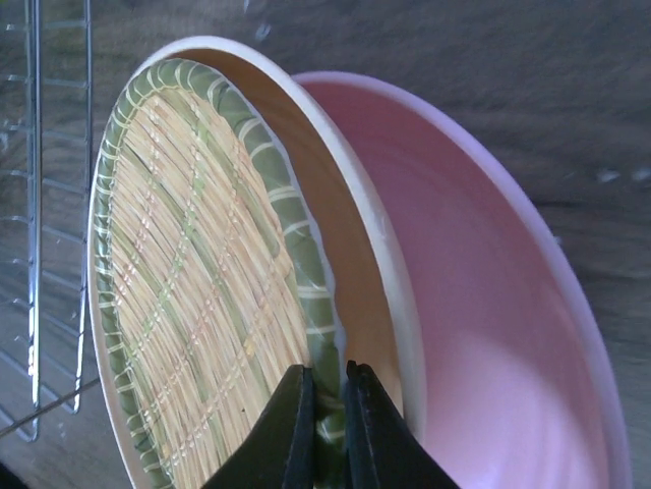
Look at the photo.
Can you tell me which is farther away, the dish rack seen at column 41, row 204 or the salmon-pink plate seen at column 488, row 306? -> The dish rack, I'd say.
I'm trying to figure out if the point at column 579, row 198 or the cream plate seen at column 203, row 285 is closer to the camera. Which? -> The point at column 579, row 198 is closest.
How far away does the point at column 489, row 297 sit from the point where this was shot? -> 13.6 centimeters from the camera.
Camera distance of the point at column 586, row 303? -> Its depth is about 12.5 centimeters.
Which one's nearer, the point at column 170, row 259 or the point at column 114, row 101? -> It's the point at column 170, row 259.
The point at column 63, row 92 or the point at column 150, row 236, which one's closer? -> The closer one is the point at column 150, row 236.
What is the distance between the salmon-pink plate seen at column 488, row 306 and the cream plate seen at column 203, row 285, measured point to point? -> Roughly 10.1 centimeters in a straight line.
